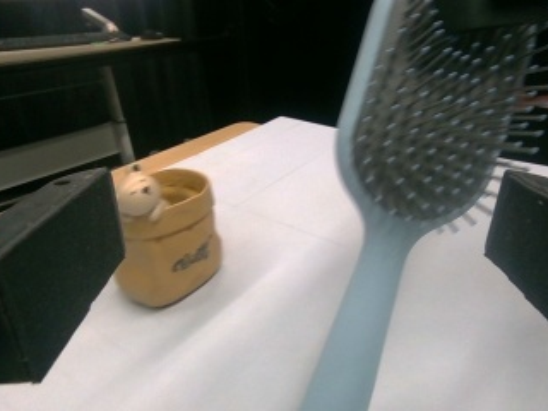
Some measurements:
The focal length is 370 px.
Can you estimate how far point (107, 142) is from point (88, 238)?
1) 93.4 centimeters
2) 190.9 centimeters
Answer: 2) 190.9 centimeters
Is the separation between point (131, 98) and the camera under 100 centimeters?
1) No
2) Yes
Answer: 1) No
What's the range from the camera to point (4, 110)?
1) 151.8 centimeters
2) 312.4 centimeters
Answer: 1) 151.8 centimeters
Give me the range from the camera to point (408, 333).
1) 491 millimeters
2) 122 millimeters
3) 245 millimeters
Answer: 3) 245 millimeters
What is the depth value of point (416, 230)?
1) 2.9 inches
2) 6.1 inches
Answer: 2) 6.1 inches
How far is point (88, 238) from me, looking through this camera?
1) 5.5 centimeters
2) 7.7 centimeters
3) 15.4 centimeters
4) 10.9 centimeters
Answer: 2) 7.7 centimeters
